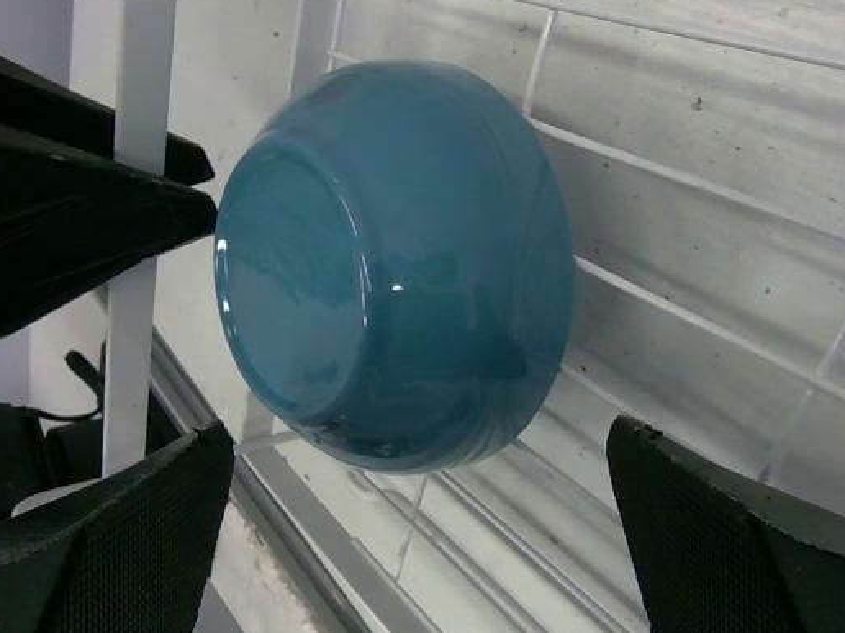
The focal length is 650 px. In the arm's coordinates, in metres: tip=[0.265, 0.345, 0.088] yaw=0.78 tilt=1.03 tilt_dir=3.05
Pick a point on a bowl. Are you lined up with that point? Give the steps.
Bowl: pixel (393, 262)
Going straight down, the gripper lands at: (421, 416)
Error right in the image ≈ 0.004 m
Error up in the image ≈ 0.035 m
Image right, in the arm's axes = (cos(yaw), sin(yaw)) = (cos(0.78), sin(0.78)) = (0.711, 0.703)
Image up, in the arm's axes = (-sin(yaw), cos(yaw)) = (-0.703, 0.711)
Move = error right · image right + error up · image up = 0.004 · (0.711, 0.703) + 0.035 · (-0.703, 0.711) = (-0.022, 0.028) m
Target = tip + move = (0.265, 0.345) + (-0.022, 0.028) = (0.243, 0.373) m
Distance to move = √((-0.022)² + 0.028²) = 0.036 m
Lined up (within 0.02 m)? 0.036 ≥ 0.02, so no
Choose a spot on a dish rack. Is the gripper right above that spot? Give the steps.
Dish rack: pixel (729, 98)
Going straight down, the gripper lands at: (421, 416)
Error right in the image ≈ 0.036 m
Error up in the image ≈ 0.076 m
Image right, in the arm's axes = (cos(yaw), sin(yaw)) = (cos(0.78), sin(0.78)) = (0.711, 0.703)
Image up, in the arm's axes = (-sin(yaw), cos(yaw)) = (-0.703, 0.711)
Move = error right · image right + error up · image up = 0.036 · (0.711, 0.703) + 0.076 · (-0.703, 0.711) = (-0.028, 0.079) m
Target = tip + move = (0.265, 0.345) + (-0.028, 0.079) = (0.237, 0.424) m
Distance to move = √((-0.028)² + 0.079²) = 0.084 m
Lined up (within 0.02 m)? 0.084 ≥ 0.02, so no
